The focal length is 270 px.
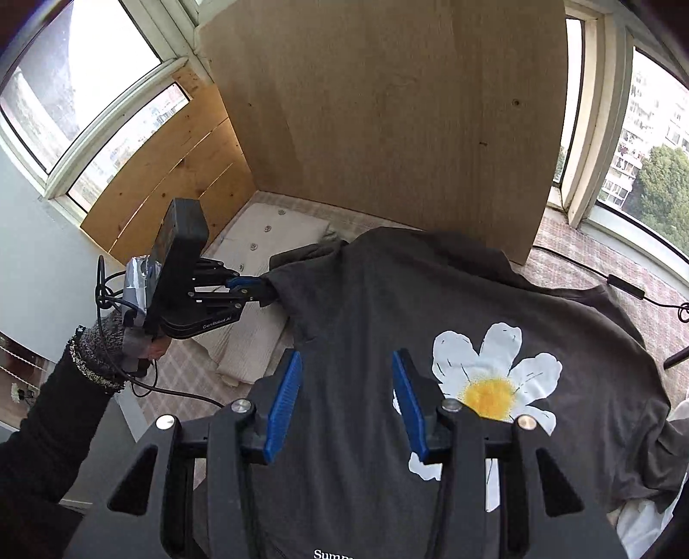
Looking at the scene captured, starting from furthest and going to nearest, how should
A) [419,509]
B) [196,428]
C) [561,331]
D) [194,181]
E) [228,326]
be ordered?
1. [194,181]
2. [228,326]
3. [561,331]
4. [419,509]
5. [196,428]

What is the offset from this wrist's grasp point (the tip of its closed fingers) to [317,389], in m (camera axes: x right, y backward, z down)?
(-0.033, -0.153, 0.078)

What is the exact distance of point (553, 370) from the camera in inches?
9.05

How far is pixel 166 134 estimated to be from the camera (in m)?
0.35

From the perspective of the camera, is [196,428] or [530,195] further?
[530,195]

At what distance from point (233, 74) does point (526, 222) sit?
46.4 cm

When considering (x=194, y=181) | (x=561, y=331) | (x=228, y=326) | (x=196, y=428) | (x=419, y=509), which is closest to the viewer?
(x=196, y=428)

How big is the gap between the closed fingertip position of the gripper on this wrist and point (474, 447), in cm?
8.3

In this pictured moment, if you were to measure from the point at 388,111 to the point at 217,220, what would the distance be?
0.43 meters

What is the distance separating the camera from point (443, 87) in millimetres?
176

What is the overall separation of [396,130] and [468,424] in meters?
0.29

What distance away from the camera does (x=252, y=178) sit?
0.53 meters

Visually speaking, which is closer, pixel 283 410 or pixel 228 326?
pixel 283 410

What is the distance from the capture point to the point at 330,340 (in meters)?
0.31

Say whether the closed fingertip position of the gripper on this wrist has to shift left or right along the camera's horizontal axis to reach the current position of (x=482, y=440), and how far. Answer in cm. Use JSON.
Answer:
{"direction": "right", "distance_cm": 3.5}

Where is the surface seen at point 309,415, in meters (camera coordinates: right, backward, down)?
(-0.040, -0.269, 0.142)

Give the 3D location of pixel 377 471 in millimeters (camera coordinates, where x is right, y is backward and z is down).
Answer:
(31, -215, 182)

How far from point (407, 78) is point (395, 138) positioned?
0.275ft

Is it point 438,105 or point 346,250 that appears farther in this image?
point 346,250

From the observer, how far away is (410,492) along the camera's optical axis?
195 millimetres

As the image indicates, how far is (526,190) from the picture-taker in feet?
0.72

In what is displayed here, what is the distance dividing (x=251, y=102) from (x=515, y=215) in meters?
0.41

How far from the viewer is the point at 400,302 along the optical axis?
1.008 ft

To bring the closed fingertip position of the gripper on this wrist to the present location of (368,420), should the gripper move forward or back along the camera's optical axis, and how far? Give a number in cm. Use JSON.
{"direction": "forward", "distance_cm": 11.6}

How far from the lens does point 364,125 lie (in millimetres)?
277

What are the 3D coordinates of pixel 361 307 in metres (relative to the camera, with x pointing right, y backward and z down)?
(0.020, -0.318, 0.023)

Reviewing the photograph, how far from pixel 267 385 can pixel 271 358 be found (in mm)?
276
